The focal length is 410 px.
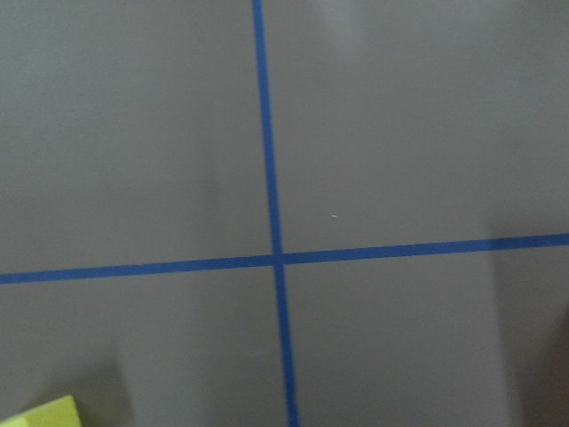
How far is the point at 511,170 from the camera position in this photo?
343mm

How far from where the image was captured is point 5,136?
41.7 cm

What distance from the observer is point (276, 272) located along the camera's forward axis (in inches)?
14.15

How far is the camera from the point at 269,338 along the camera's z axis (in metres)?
0.35

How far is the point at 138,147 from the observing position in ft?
1.29

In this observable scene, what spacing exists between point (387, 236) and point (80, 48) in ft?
1.16

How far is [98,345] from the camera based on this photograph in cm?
37.3

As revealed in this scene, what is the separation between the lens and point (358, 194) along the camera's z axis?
0.36 meters

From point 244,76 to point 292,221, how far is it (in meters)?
0.14

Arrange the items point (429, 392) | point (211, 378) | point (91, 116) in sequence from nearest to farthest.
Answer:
point (429, 392) < point (211, 378) < point (91, 116)

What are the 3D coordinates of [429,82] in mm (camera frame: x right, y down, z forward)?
(128, -117, 363)

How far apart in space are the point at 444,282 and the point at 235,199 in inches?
7.55

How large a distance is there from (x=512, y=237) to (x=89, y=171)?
0.38 meters

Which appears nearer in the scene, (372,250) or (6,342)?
(372,250)

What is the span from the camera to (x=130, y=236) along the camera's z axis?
38.3 cm

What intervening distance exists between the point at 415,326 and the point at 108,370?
0.27 metres

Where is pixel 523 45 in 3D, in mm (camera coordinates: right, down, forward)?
(207, -147, 356)

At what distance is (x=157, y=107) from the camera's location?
15.60 inches

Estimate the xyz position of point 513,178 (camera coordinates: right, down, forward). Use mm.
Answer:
(190, -31, 342)

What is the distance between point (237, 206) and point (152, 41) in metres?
0.19

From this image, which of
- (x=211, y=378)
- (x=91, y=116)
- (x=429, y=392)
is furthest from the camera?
(x=91, y=116)

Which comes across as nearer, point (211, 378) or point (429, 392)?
point (429, 392)

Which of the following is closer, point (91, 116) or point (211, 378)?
point (211, 378)
